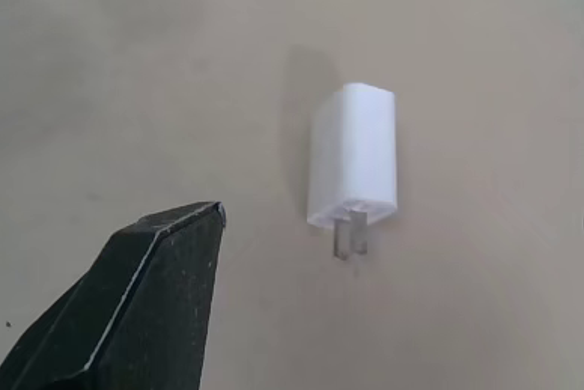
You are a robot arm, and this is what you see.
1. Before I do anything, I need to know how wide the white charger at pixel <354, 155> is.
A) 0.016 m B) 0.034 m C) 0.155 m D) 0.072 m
B
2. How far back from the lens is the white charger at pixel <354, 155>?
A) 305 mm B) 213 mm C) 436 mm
B
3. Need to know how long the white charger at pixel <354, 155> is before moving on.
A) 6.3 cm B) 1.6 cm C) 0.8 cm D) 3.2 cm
A
